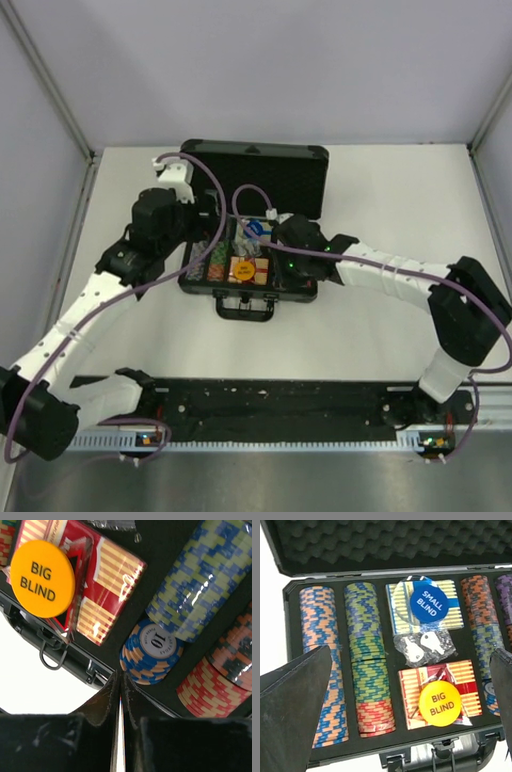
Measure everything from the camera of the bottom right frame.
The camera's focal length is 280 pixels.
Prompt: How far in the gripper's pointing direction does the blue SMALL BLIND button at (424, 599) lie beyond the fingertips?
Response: 6.0in.

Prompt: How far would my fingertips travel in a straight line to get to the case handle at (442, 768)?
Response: 9.8in.

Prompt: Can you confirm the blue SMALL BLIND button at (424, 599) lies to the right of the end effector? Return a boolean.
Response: True

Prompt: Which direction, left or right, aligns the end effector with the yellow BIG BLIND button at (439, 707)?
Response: Right.

